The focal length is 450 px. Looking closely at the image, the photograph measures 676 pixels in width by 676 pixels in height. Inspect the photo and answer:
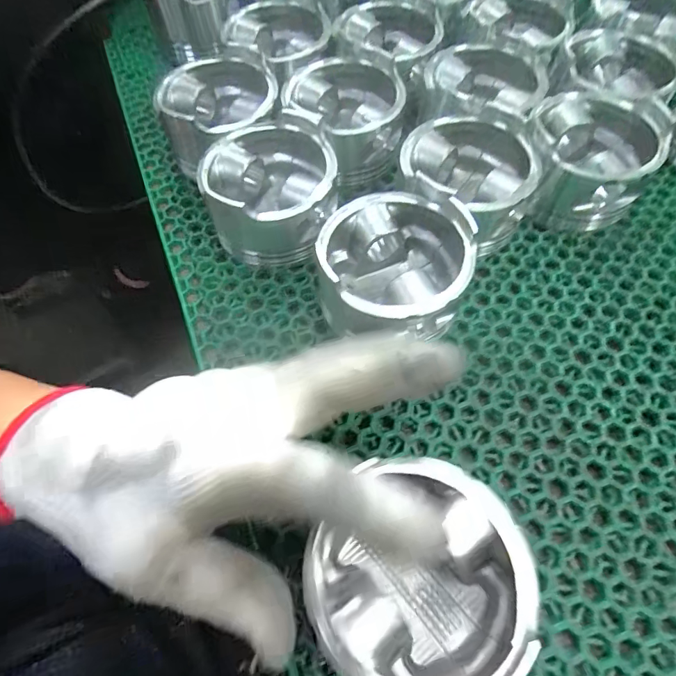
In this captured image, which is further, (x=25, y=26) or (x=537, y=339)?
(x=25, y=26)

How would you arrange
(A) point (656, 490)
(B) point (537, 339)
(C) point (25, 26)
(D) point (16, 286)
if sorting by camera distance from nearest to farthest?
1. (A) point (656, 490)
2. (B) point (537, 339)
3. (C) point (25, 26)
4. (D) point (16, 286)

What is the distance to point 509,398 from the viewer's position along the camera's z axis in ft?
0.779

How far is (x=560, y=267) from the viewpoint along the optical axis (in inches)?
10.86

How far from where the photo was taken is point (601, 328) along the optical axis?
0.255 meters

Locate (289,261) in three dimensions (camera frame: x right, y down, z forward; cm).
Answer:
(-3.0, -4.7, 27.6)

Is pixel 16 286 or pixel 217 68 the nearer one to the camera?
pixel 217 68

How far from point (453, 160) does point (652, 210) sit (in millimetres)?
139

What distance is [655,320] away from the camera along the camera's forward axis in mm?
256

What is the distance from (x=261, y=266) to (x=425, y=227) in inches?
3.98

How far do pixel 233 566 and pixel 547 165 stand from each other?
0.869 feet

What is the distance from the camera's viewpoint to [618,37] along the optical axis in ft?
1.047

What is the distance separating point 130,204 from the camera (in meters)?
0.584

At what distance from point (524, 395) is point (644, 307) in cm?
9.5

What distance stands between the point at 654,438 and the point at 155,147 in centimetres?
36.7

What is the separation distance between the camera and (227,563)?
0.517 ft

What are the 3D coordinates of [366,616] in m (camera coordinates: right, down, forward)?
(0.010, 0.098, 0.158)

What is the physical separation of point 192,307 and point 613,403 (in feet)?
0.780

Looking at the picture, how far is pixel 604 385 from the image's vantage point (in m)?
0.238

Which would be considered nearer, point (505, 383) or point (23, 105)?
point (505, 383)

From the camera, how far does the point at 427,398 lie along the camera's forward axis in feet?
0.784

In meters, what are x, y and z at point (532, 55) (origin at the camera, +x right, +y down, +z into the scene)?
(0.126, -0.183, 0.292)

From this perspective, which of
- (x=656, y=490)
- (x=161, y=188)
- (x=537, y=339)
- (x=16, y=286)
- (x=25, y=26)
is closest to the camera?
(x=656, y=490)
